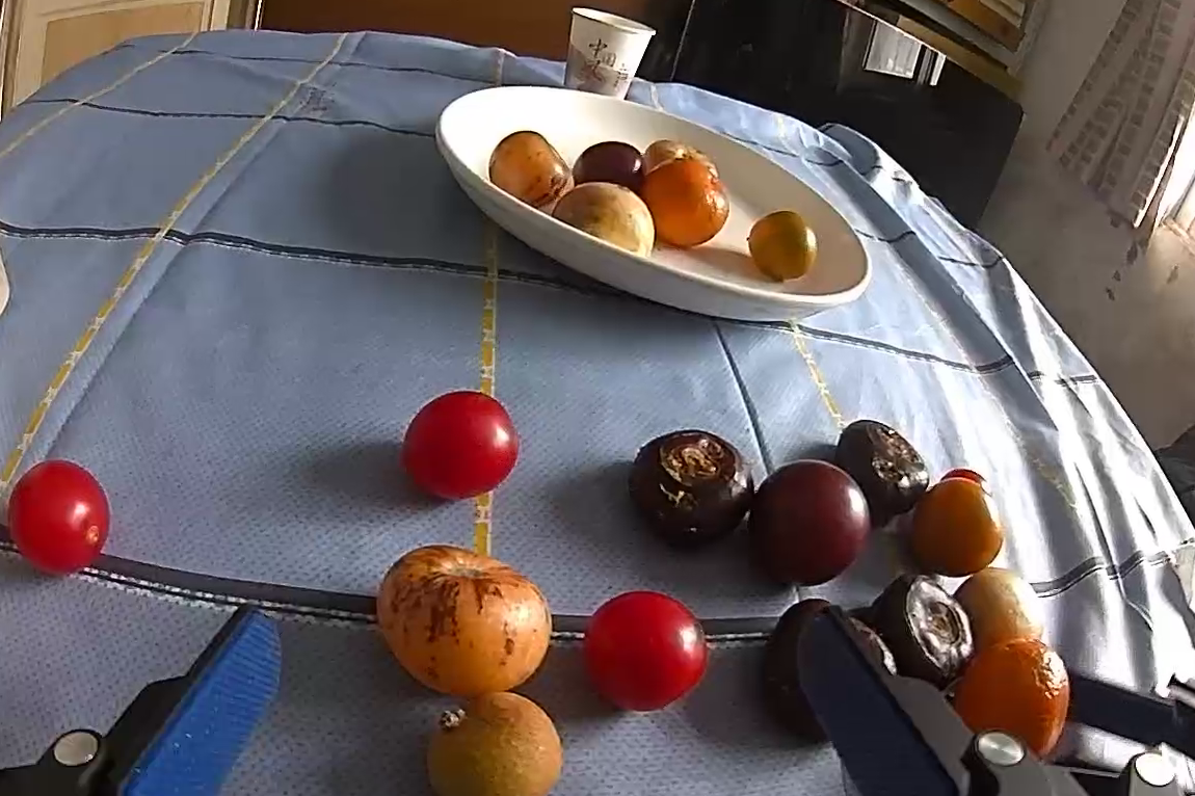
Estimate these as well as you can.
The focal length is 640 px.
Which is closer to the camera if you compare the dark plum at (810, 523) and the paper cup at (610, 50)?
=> The nearer one is the dark plum.
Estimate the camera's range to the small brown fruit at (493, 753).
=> That's 118 millimetres.
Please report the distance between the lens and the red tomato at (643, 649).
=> Depth: 142 millimetres.
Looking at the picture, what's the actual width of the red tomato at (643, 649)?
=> I'd estimate 30 millimetres.
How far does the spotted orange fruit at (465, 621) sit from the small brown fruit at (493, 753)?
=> Close to 28 millimetres.
